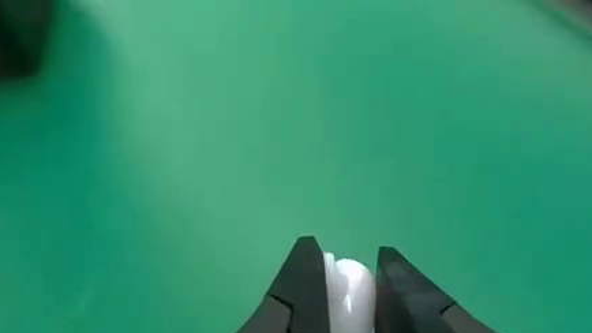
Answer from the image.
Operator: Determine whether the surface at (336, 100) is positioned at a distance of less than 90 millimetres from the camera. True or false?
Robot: False.
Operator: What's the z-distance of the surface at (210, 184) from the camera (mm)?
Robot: 193 millimetres.
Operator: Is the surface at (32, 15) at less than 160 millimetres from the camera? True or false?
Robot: False.
